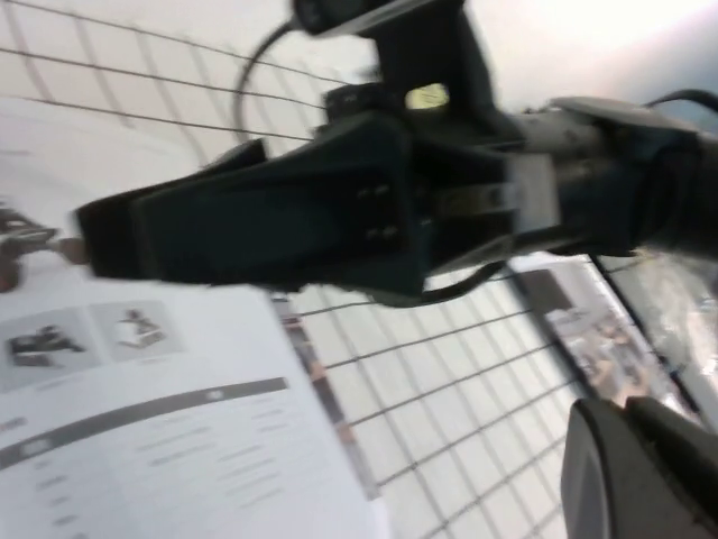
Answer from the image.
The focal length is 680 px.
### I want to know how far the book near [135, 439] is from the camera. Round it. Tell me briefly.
The depth of the book near [135, 439] is 32 centimetres.

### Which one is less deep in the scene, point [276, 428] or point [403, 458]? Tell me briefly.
Between point [276, 428] and point [403, 458], the one that comes first in depth is point [276, 428].

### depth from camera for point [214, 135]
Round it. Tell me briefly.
The camera is separated from point [214, 135] by 55 centimetres.

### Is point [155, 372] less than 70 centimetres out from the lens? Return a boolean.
true

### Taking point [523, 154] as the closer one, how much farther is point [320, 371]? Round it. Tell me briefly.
The difference in camera distance, point [320, 371] minus point [523, 154], is 24 centimetres.

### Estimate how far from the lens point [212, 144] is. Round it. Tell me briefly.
The camera sees point [212, 144] at a depth of 54 centimetres.

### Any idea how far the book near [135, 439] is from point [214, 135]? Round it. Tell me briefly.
The estimated distance from point [214, 135] to the book near [135, 439] is 30 centimetres.

